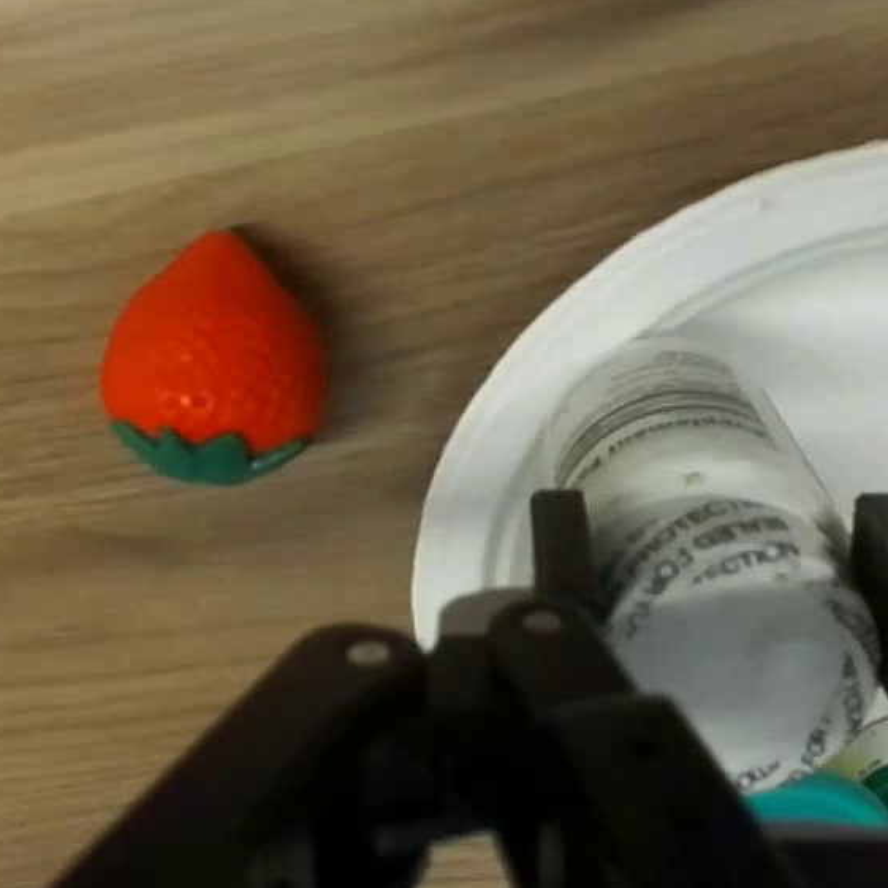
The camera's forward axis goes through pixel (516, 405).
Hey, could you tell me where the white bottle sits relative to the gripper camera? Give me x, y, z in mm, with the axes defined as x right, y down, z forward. (26, 3, 184)
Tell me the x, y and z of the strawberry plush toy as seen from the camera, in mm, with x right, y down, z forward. (-54, -10, 212)
